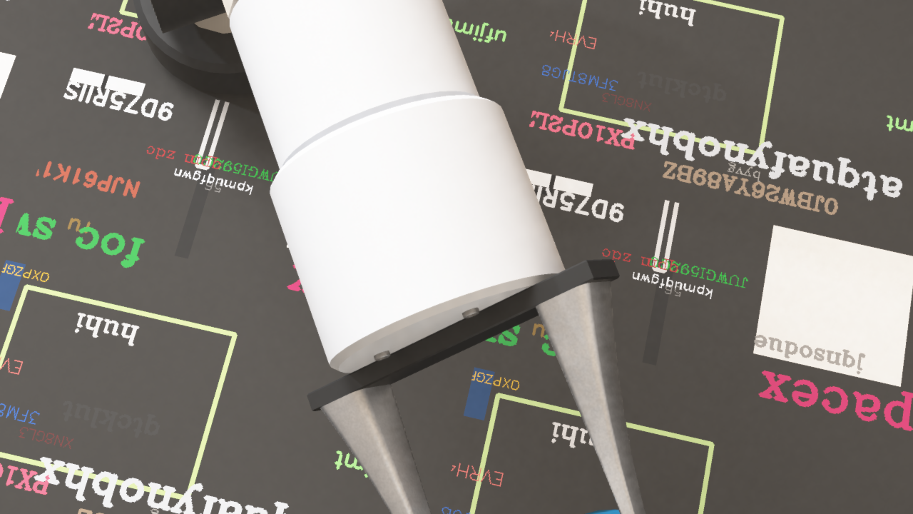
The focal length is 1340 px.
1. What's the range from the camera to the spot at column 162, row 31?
Its depth is about 27.9 in.
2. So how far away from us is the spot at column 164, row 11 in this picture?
27.0 in, roughly.
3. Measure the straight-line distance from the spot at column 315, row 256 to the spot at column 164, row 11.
13.6 in or so.
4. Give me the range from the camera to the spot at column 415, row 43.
Somewhere near 15.5 in.
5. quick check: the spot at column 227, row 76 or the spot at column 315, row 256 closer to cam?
Pretty sure it's the spot at column 315, row 256.
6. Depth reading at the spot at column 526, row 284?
Around 14.8 in.
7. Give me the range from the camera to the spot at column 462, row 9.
The depth is 31.6 in.
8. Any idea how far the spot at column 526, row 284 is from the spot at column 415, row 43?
Somewhere around 3.1 in.
